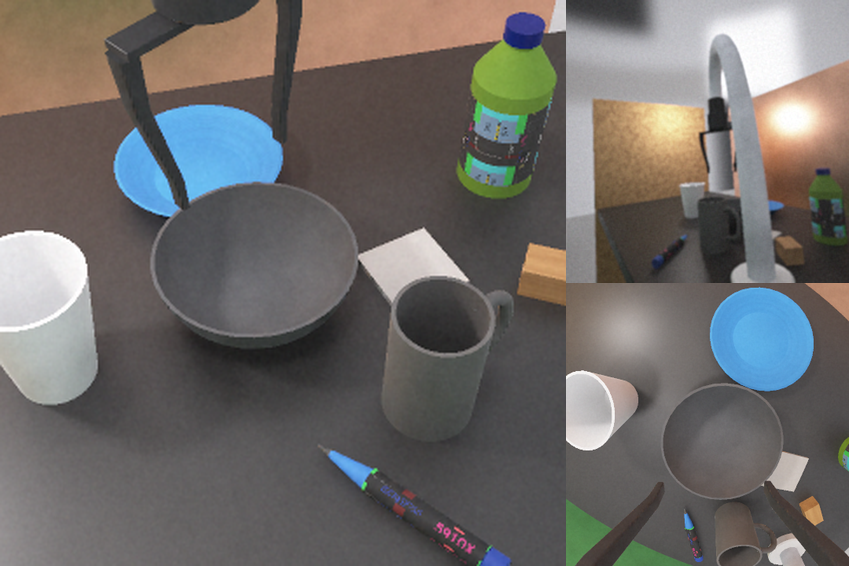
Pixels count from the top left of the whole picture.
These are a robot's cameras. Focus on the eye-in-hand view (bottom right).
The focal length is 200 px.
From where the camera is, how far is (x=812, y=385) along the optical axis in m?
0.280

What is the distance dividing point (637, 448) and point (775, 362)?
253mm

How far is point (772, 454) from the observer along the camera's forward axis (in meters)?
0.262

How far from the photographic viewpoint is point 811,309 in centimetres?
25.1

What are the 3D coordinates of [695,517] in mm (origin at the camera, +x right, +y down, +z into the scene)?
(-23, 171, 337)

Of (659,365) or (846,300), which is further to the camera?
(846,300)

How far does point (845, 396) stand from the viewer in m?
0.283

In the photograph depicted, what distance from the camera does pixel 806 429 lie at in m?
0.297

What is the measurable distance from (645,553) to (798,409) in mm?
624

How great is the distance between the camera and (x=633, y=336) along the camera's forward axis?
0.265 meters

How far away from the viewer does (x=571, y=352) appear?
0.269 meters

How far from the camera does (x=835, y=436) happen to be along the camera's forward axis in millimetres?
300

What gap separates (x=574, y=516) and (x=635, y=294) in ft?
2.119

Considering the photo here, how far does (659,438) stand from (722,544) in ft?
0.603

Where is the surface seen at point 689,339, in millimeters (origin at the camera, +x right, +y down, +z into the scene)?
(-26, -121, 267)
